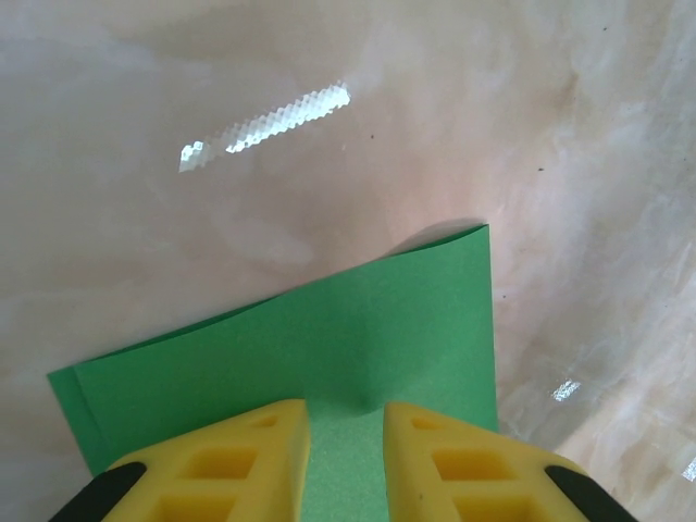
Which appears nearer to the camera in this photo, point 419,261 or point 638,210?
point 419,261

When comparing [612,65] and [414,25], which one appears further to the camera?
[612,65]

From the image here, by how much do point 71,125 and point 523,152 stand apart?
0.097 meters

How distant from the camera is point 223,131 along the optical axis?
0.231 feet

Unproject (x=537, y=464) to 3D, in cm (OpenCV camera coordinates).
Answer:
(3.0, 3.0, 6.4)

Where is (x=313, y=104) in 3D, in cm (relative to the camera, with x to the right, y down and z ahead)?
(-0.5, -2.9, 7.7)

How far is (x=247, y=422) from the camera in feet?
0.257

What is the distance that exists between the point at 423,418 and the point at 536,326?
66 mm

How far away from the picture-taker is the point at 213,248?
0.075 m

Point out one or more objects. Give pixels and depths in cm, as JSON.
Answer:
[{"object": "table", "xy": [163, 249], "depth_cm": 7.0}, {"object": "sheet", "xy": [360, 325], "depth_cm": 9.5}]

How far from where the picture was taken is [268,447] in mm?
69

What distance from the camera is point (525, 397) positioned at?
136mm

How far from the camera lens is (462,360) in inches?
4.55

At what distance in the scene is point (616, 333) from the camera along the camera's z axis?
0.511 feet

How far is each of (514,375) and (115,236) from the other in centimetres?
11.5

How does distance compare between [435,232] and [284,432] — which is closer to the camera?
[284,432]

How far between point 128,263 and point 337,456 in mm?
66

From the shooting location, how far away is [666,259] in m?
0.161
